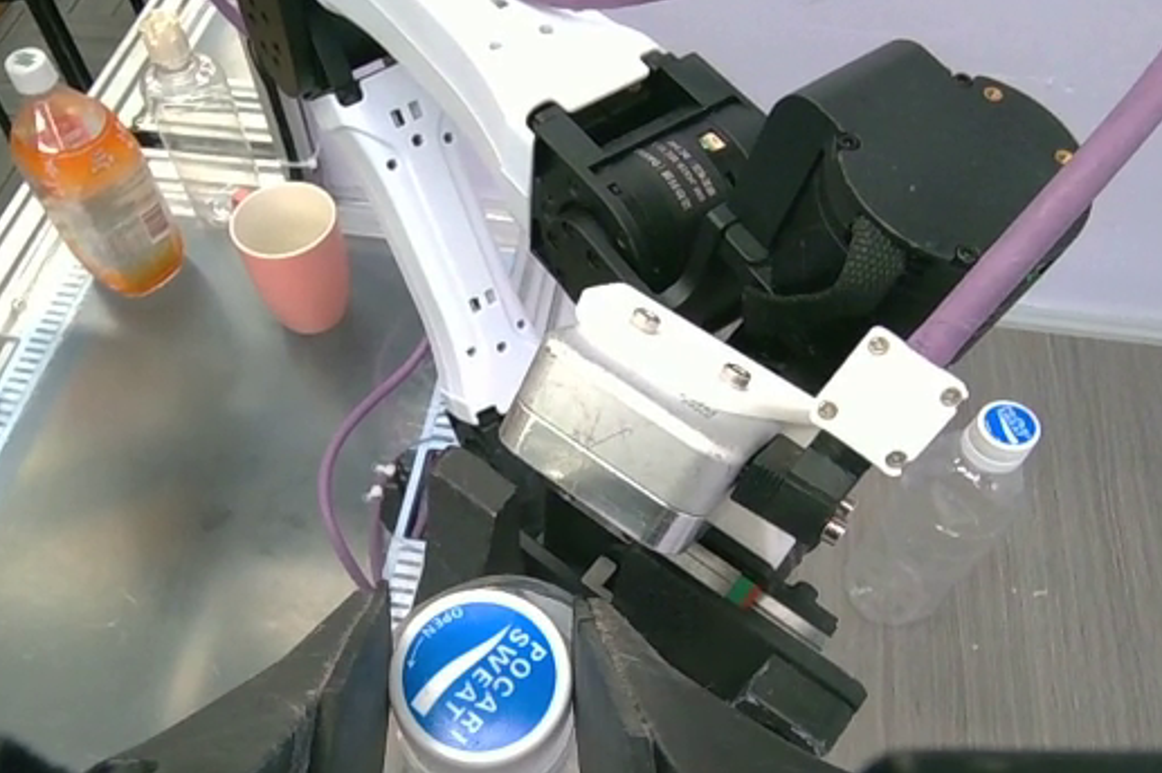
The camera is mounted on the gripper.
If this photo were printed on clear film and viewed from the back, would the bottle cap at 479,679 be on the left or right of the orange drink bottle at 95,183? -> left
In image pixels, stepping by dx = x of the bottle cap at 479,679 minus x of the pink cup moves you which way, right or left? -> right
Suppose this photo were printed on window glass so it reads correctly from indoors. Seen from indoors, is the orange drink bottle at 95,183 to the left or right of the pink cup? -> left
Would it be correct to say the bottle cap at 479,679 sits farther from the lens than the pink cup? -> no
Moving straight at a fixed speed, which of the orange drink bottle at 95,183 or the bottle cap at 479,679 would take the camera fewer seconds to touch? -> the bottle cap
